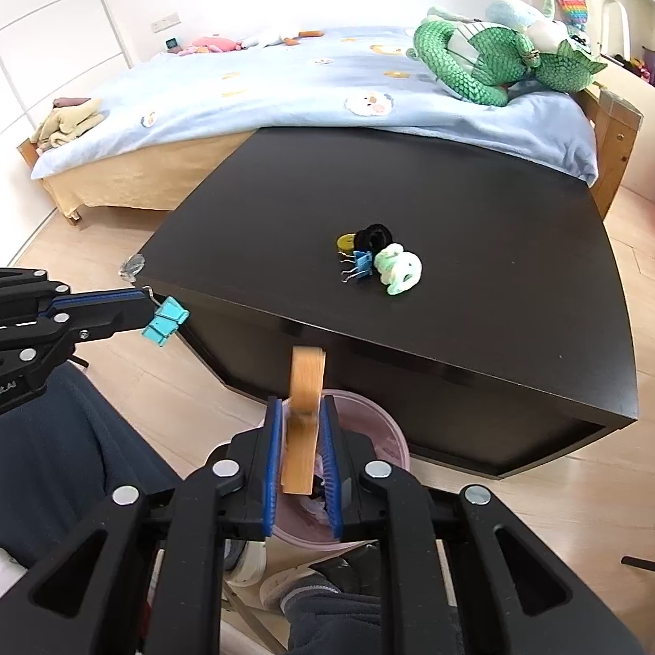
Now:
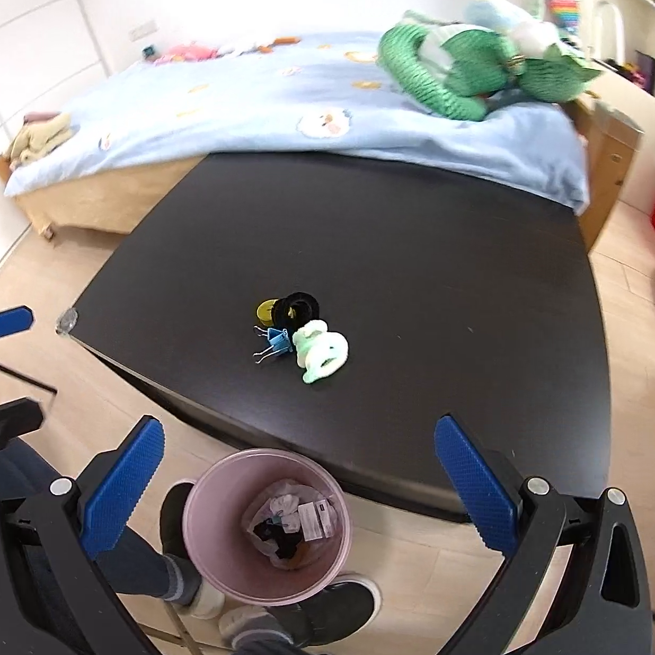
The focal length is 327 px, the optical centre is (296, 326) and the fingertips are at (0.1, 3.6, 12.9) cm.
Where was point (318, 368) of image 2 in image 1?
[400, 282]
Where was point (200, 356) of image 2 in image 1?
[285, 280]
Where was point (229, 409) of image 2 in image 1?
[319, 321]
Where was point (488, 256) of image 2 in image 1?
[520, 211]
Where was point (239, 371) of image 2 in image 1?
[325, 290]
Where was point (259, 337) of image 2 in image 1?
[341, 262]
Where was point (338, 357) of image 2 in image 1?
[415, 274]
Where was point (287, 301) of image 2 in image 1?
[366, 232]
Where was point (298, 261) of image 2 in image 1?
[364, 209]
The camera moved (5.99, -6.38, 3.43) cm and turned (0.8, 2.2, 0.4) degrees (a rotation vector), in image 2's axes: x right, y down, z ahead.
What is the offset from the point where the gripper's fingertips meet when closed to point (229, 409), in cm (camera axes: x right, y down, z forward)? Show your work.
In image 1: (319, 321)
Lens distortion: small
With the camera's turn undone = (319, 321) rotated by (-0.8, -2.2, -0.4) degrees = (306, 325)
Parallax in y = 325 − 409 = -84 px
Pixels from centre = 325 − 326 = -1 px
Depth = (focal length × move down − pixels from centre × move ahead) ÷ parallax = (327 × (-6.38) − (-1) × 3.43) ÷ (-84) = (-2086.26 − (-3.43)) ÷ (-84) = -2082.83 ÷ (-84) = 24.8 cm
Right of the camera ≈ -5.3 cm
Down from the camera ≈ 6.6 cm
From the fingertips = (right, down, depth) − fingertips = (-5.3, 6.6, 24.8) − (0.1, 3.6, 12.9) = (-5.4, 3.0, 11.9) cm
Between the fingers? no
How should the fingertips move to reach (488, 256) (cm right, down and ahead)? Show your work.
In image 1: (520, 211)
Lens distortion: too large to triangulate
Depth by eye ≈ 28.4 cm
Right of the camera ≈ 19.4 cm
Down from the camera ≈ -7.1 cm
From the fingertips = (right, down, depth) − fingertips = (19.4, -7.1, 28.4) − (0.1, 3.6, 12.9) = (19.3, -10.7, 15.5) cm
Between the fingers? no
